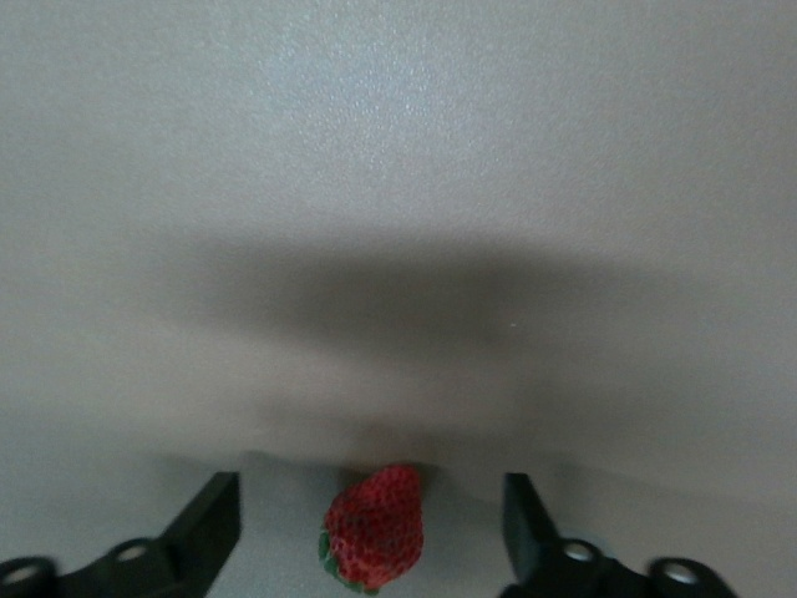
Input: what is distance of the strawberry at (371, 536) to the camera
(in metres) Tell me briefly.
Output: The estimated depth of the strawberry at (371, 536) from the camera is 0.143 metres.
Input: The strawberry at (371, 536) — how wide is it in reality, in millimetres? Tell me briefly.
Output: Edge to edge, the strawberry at (371, 536) spans 35 millimetres.
